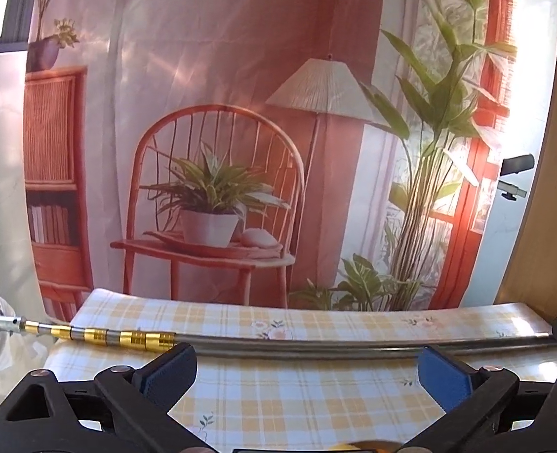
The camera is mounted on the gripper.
**Question:** the surface at (218, 54) further from lens than the surface at (391, 212)
Answer yes or no.
**Answer:** no

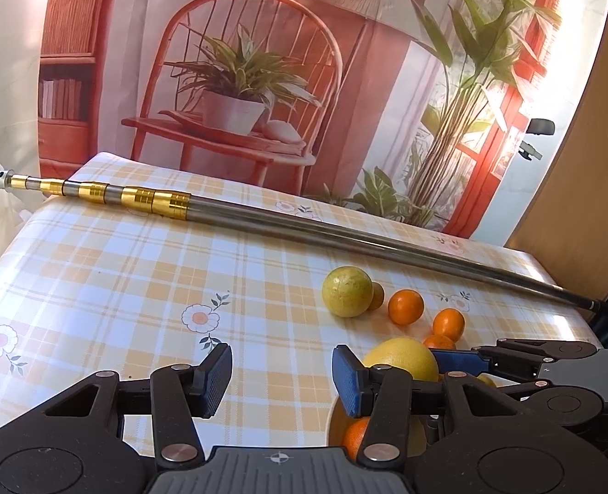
**Question:** the surface at (236, 197) further from lens than the surface at (316, 99)
Answer yes or no.
**Answer:** no

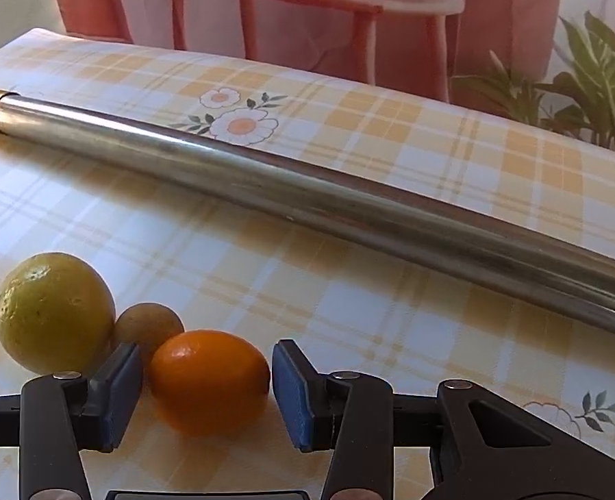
**Question:** the surface at (546, 262) further from lens than the surface at (506, 31)
Answer yes or no.
**Answer:** no

